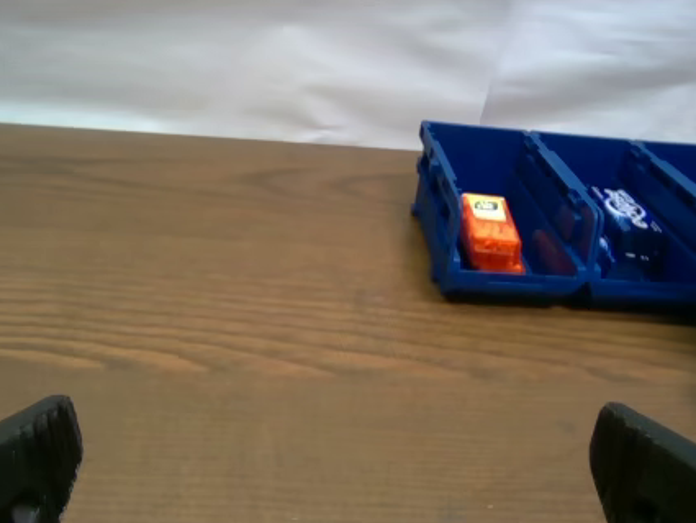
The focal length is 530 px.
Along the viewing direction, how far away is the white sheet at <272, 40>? It's about 56.2 cm away.
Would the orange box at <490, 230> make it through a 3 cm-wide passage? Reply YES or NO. NO.
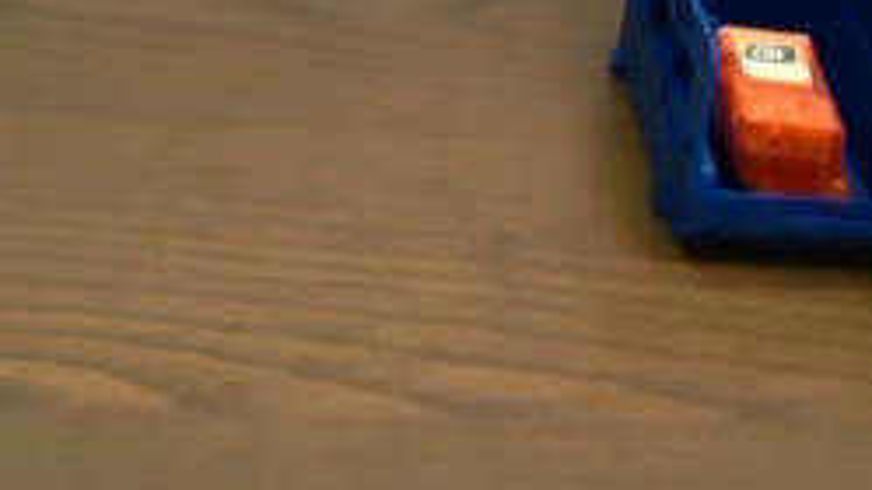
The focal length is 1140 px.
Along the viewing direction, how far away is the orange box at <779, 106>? It's about 39.7 cm away.
